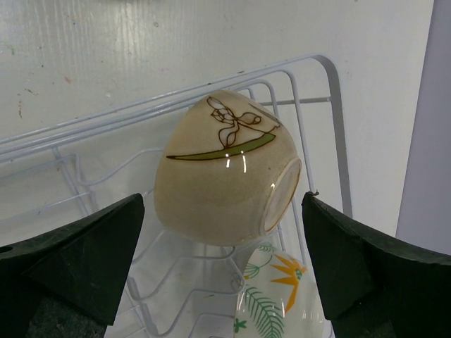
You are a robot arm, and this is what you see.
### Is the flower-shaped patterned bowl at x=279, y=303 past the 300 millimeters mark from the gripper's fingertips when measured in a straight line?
No

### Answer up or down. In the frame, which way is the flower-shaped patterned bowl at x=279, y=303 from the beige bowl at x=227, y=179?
Down

